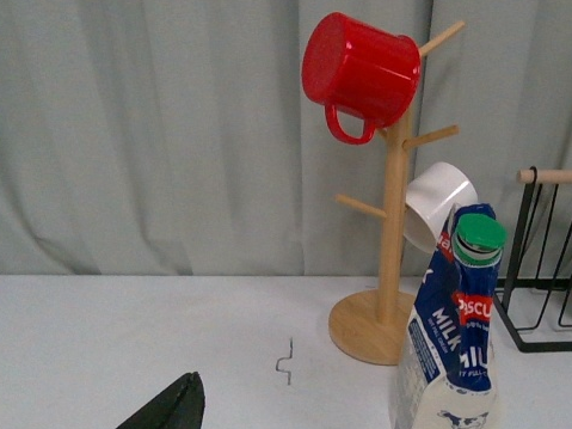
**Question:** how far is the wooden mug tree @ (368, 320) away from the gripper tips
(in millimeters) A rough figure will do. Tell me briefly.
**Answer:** Estimated at 426mm.

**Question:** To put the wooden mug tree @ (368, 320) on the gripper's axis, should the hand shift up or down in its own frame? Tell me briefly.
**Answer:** Shift down.

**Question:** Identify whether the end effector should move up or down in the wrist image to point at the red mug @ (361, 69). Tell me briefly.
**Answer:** Shift up.

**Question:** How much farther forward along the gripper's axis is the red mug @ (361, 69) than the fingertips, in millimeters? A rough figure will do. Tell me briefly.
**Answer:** 298mm along the approach axis.

